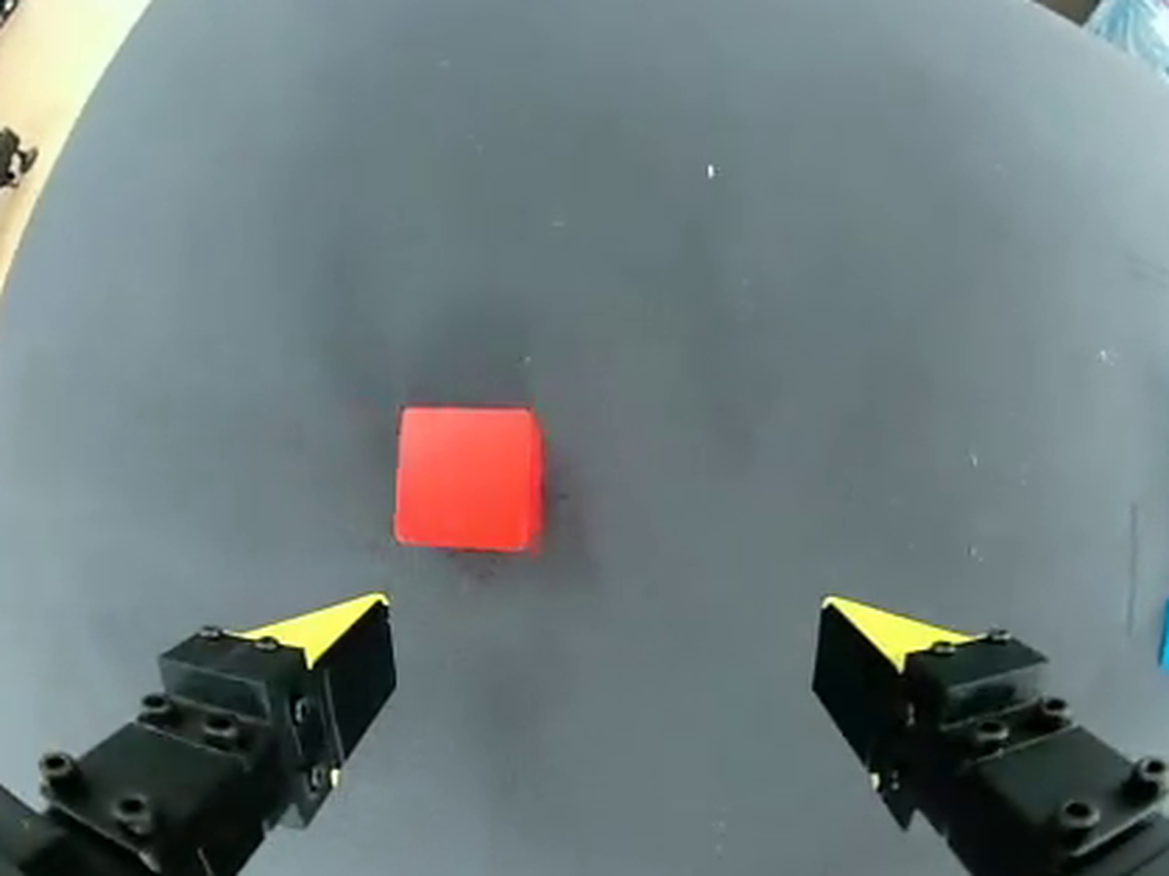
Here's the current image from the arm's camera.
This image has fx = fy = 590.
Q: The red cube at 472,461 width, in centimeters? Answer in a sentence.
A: The width of the red cube at 472,461 is 3.2 cm.
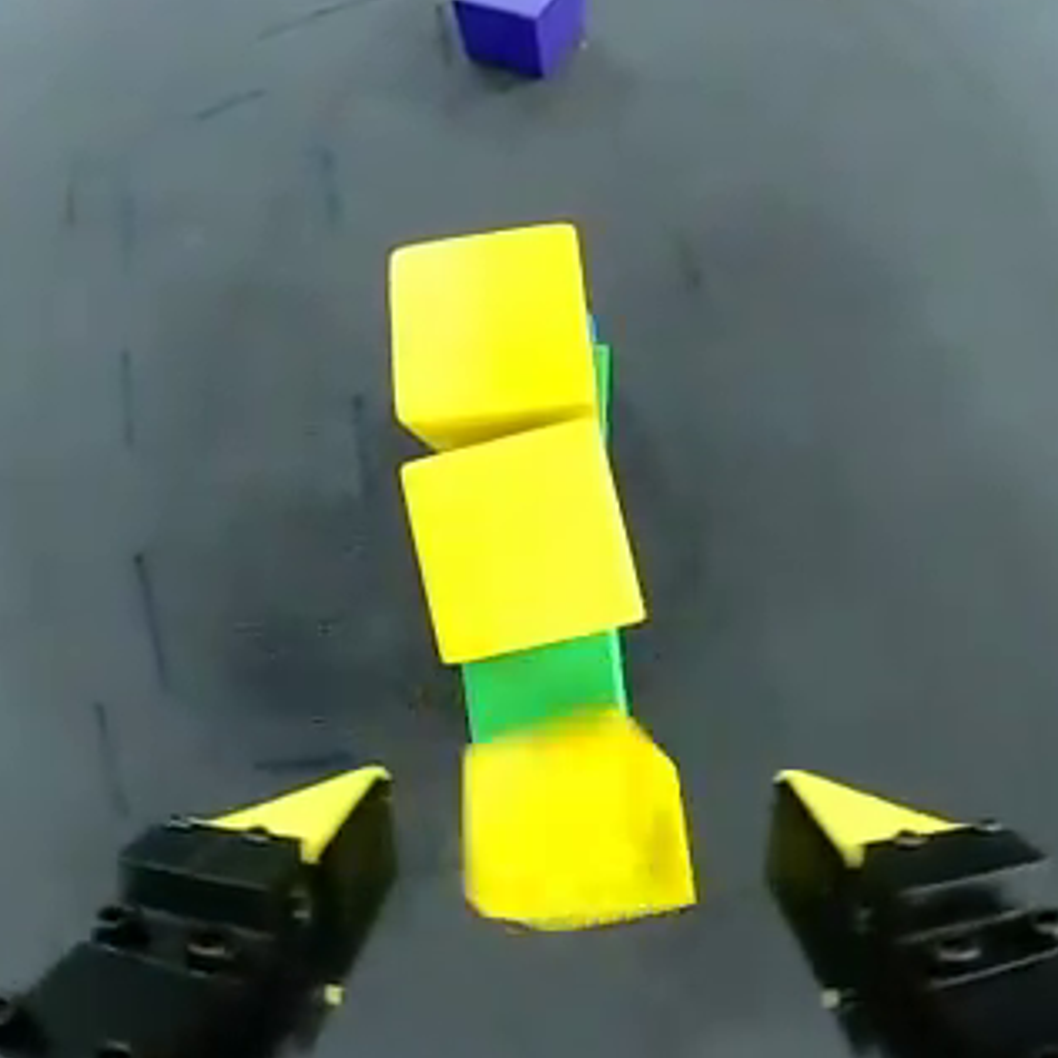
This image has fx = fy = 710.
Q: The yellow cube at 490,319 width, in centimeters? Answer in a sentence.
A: The width of the yellow cube at 490,319 is 3.0 cm.
